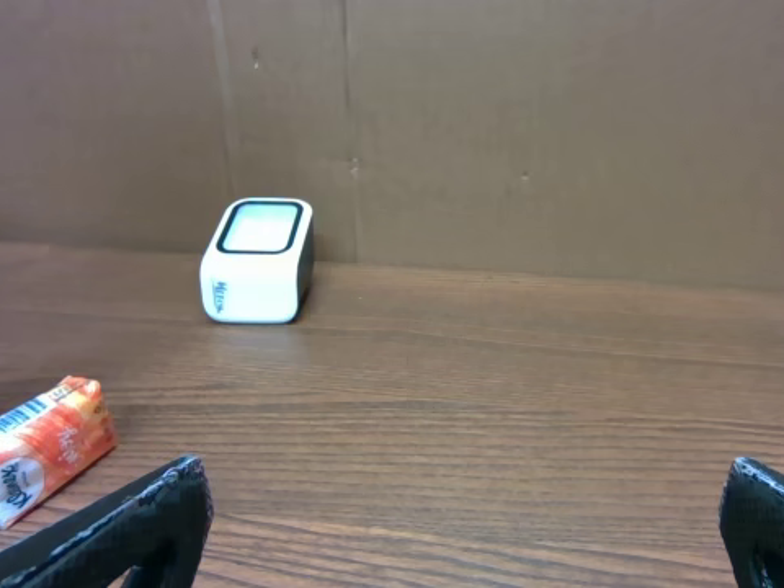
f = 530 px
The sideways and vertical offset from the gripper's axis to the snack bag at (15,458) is 9.7 in to the left and 5.2 in down.
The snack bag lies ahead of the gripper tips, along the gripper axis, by 5.9 in.
